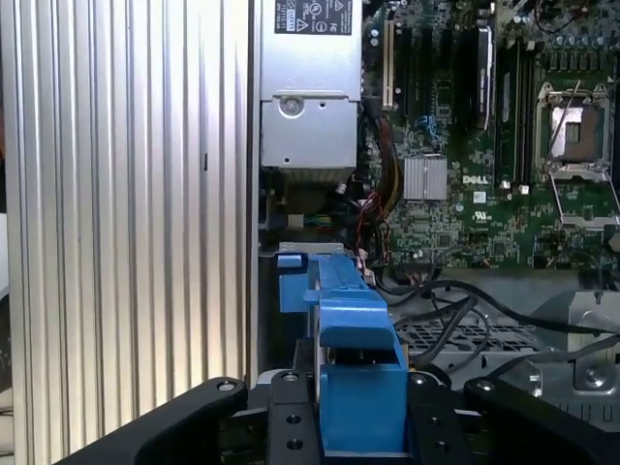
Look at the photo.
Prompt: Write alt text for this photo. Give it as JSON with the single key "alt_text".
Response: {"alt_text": "View from above of a gripper and a blue plastic part over an open computer case, beside a ridged metal panel."}

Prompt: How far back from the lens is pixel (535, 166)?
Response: 398 mm

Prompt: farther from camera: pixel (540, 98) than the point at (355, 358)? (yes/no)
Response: yes

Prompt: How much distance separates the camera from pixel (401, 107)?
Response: 394 mm

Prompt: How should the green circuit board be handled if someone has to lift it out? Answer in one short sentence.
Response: Hold it by its edges and ground yourself first to avoid static damage.

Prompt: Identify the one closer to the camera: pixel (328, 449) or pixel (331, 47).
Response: pixel (328, 449)

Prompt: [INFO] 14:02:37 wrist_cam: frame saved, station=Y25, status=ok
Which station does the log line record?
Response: Station Y25

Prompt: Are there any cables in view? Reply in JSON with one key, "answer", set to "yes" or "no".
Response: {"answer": "yes"}

